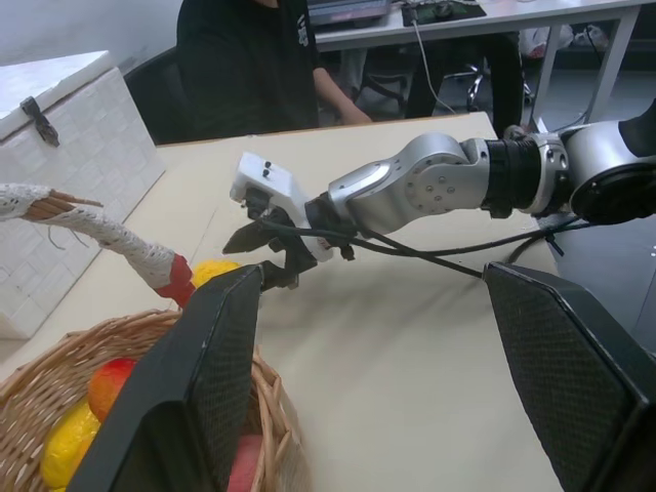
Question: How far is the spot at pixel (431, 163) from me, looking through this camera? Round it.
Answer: 30 centimetres.

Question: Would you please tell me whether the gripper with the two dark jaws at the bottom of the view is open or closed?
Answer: The gripper is open.

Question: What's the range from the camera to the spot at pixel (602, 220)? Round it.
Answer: 30 centimetres.

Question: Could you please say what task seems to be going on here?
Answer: Handling fruit at a basket

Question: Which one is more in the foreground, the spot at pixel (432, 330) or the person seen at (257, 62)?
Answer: The spot at pixel (432, 330).

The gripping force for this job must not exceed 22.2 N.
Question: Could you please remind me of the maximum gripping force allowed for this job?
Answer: 22.2 N

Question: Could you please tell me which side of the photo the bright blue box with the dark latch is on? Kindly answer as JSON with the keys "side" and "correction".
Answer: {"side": "left", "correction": "The box with the dark latch is white, not bright blue."}

